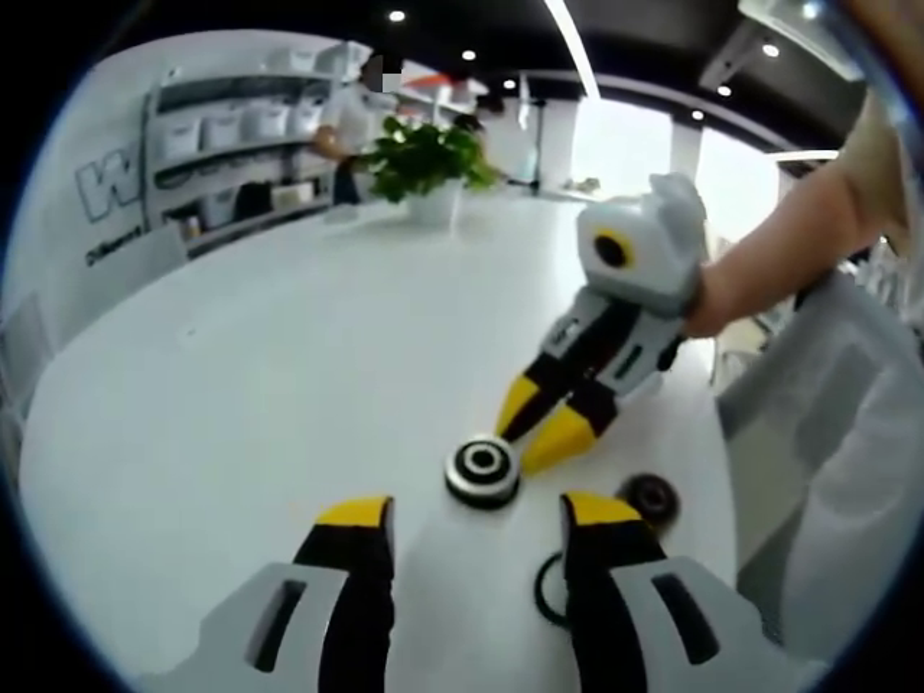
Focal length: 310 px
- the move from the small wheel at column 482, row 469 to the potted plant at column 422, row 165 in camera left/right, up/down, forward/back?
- 12.2cm to the left, 50.9cm up, 47.1cm forward
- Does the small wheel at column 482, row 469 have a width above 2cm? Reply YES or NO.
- YES
